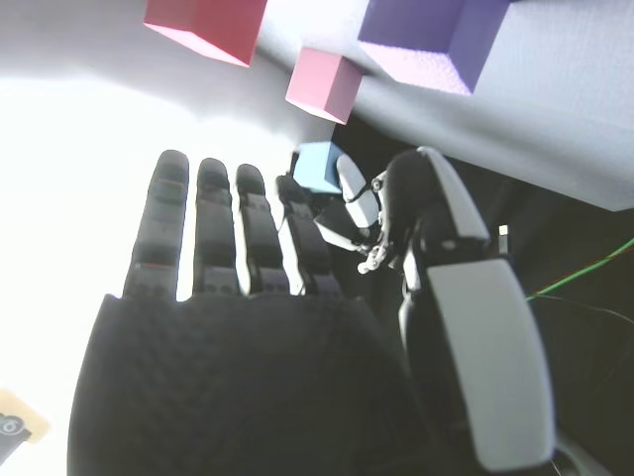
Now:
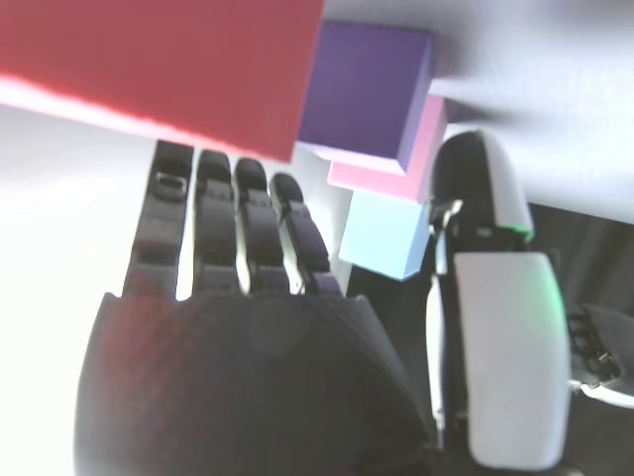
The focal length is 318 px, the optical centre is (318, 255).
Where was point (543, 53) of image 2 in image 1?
[355, 40]
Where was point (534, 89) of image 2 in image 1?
[368, 57]
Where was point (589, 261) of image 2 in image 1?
[492, 209]
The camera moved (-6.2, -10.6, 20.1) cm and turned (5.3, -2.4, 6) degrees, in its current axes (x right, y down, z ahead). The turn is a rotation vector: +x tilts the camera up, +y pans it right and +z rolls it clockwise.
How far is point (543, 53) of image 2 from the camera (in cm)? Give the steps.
Same point in image 1: (355, 40)
Lens distortion: too large to triangulate
Estimated depth ≈ 12.0 cm
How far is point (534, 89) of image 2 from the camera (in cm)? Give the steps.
Same point in image 1: (368, 57)
Lens distortion: too large to triangulate
Estimated depth ≈ 15.4 cm
